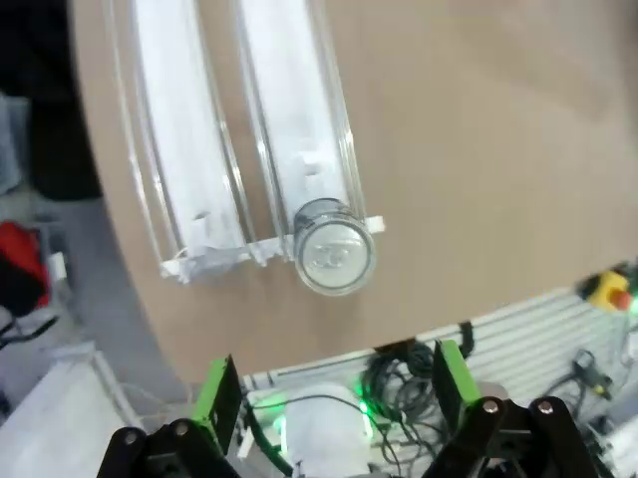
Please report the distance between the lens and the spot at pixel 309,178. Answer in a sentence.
In camera coordinates, the spot at pixel 309,178 has a depth of 363 mm.
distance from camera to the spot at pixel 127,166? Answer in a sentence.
In this image, the depth of the spot at pixel 127,166 is roughly 348 mm.
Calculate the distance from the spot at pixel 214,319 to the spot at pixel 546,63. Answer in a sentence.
A string stretched from the spot at pixel 214,319 to the spot at pixel 546,63 would measure 520 mm.
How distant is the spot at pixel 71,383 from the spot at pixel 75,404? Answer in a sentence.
distance from the spot at pixel 75,404 to the spot at pixel 71,383 is roughly 96 mm
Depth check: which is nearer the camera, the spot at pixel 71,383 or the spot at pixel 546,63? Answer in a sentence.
Depth-wise, of the spot at pixel 71,383 and the spot at pixel 546,63, the nearer is the spot at pixel 546,63.
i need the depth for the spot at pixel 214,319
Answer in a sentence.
Relative to the camera, the spot at pixel 214,319 sits at a depth of 406 mm.
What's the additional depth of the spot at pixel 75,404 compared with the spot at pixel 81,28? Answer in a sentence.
Taking the spot at pixel 81,28 as the reference, the spot at pixel 75,404 is farther away by 844 mm.
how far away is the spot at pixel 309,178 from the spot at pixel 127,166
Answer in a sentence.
The direct distance between the spot at pixel 127,166 and the spot at pixel 309,178 works out to 199 mm.
